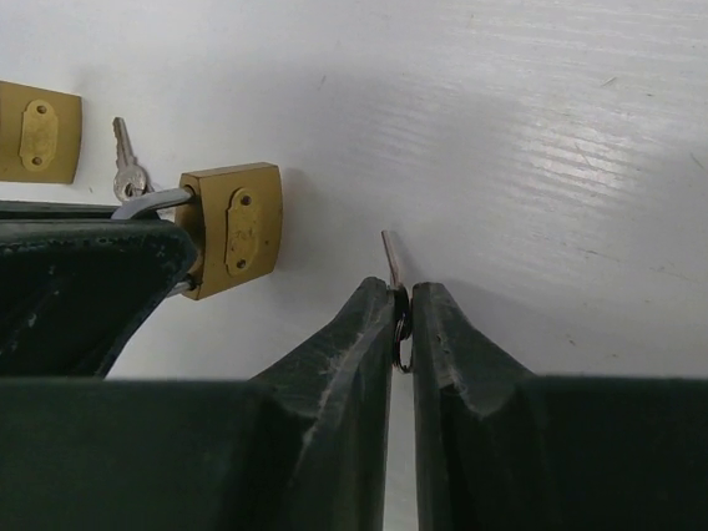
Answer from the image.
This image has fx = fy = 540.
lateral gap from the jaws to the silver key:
left 10.5 centimetres
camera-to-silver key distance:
20.4 centimetres
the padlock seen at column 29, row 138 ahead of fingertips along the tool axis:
7.2 centimetres
